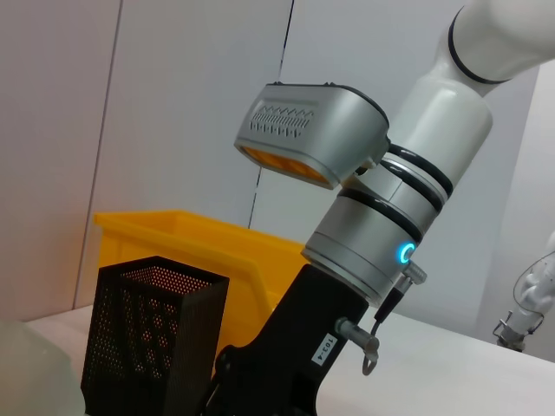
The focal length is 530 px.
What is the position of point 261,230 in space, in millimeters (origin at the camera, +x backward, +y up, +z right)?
(-940, -37, -18)

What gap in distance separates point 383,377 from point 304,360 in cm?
30.4

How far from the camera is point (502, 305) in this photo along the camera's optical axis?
92.41 inches

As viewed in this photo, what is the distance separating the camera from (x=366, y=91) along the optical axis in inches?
34.17

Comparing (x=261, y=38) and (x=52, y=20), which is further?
(x=261, y=38)

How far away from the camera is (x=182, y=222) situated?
62.7cm

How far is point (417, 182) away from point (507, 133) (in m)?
0.57

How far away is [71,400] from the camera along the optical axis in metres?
0.31

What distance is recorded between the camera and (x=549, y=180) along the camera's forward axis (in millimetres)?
2253

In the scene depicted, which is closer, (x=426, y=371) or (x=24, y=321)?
(x=24, y=321)

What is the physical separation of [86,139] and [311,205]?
0.45 m

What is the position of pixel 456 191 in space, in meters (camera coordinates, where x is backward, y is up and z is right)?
(-0.827, 0.030, 0.287)

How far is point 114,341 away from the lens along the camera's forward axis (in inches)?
14.78

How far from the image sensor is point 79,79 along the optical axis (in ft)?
1.71

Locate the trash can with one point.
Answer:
[191, 238]

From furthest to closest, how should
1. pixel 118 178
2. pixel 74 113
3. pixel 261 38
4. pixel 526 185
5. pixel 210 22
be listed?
pixel 526 185, pixel 261 38, pixel 210 22, pixel 118 178, pixel 74 113

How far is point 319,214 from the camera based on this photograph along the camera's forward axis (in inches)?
35.56

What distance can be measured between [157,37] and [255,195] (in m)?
0.39
